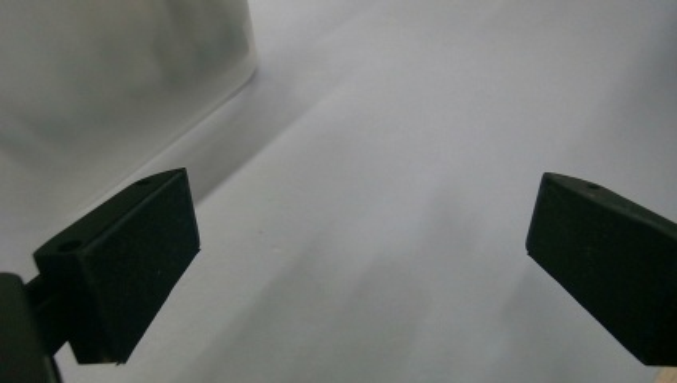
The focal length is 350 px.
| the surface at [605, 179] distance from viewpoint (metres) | 0.146 |
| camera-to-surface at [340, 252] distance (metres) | 0.134 |
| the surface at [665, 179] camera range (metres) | 0.145 |
